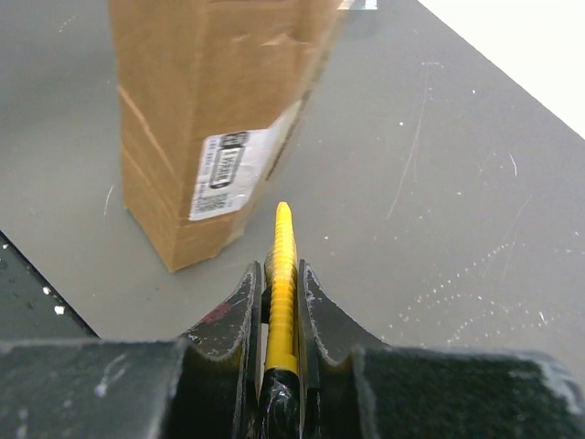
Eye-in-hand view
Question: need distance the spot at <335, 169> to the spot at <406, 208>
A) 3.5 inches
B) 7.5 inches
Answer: A

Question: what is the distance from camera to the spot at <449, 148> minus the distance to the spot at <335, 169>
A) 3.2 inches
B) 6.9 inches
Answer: A

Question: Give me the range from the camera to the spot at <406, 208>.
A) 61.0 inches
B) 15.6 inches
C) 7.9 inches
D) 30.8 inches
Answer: B

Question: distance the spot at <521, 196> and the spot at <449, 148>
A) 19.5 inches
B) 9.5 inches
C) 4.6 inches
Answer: C

